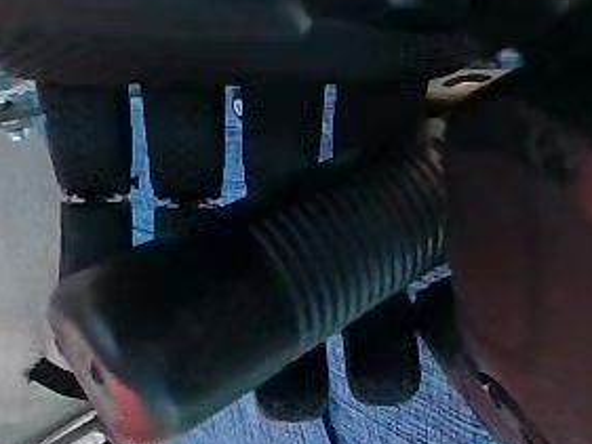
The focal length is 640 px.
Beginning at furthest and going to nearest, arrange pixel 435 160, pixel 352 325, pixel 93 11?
1. pixel 352 325
2. pixel 435 160
3. pixel 93 11

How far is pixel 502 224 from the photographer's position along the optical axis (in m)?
0.076

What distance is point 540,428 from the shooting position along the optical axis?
0.264 ft

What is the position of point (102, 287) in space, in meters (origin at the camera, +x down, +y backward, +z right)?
(0.008, -0.079, -0.025)

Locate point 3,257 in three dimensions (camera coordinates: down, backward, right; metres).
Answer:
(0.047, -0.822, -0.392)

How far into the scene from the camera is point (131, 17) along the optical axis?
62mm

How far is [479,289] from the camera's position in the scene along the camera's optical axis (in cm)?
8.4

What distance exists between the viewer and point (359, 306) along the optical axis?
0.310 feet

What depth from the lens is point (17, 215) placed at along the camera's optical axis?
0.835 m

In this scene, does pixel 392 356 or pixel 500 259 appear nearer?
pixel 500 259

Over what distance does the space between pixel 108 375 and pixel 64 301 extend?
0.48 inches

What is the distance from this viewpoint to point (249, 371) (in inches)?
3.30

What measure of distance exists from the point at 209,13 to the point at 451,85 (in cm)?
3.8

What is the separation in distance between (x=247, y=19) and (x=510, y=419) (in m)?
0.061

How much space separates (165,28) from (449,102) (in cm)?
4.0

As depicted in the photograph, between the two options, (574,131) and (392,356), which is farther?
(392,356)

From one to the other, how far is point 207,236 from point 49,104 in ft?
0.132

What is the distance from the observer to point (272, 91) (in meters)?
0.097

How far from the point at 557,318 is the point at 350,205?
0.034 metres

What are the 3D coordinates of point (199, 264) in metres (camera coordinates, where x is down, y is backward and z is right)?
(0.006, -0.083, -0.013)

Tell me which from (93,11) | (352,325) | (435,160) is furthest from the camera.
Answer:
(352,325)

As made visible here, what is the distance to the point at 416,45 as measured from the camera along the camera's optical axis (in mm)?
72

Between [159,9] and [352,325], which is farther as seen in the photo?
[352,325]
